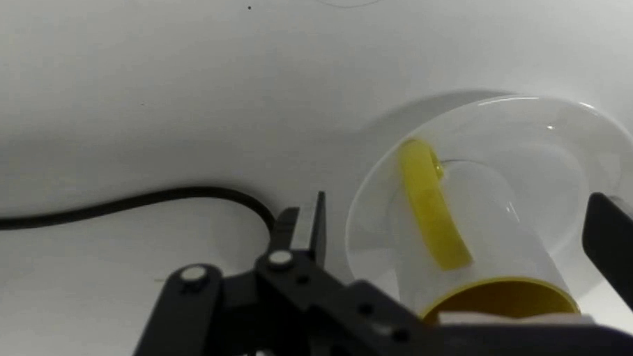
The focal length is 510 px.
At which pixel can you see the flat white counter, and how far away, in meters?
[130,74], 0.265 meters

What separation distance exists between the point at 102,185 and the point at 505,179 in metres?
0.23

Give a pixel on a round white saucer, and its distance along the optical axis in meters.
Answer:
(589, 129), 0.273 meters

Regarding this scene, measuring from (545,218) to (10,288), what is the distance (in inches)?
13.55

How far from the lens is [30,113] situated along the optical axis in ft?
0.91

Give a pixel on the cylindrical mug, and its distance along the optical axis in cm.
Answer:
(499,242), 22.7 cm

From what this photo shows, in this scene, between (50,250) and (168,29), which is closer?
(168,29)

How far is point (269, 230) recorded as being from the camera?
0.31 metres

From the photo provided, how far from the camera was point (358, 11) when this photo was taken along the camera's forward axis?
244 millimetres

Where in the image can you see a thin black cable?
(59, 219)

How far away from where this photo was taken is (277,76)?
0.26m

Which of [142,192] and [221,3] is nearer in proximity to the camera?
[221,3]

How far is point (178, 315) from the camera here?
3.94 inches

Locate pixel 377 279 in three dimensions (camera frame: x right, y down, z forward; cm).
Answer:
(3.9, 6.5, 32.7)

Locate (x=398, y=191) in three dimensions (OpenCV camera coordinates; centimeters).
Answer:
(4.7, 0.8, 29.1)

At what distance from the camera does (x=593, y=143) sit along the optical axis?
278 millimetres

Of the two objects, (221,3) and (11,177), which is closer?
(221,3)

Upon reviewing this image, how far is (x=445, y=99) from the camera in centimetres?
26.9

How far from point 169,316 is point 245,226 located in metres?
0.22

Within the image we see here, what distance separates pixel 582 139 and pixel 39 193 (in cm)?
31.0

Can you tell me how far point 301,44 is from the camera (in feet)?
0.83
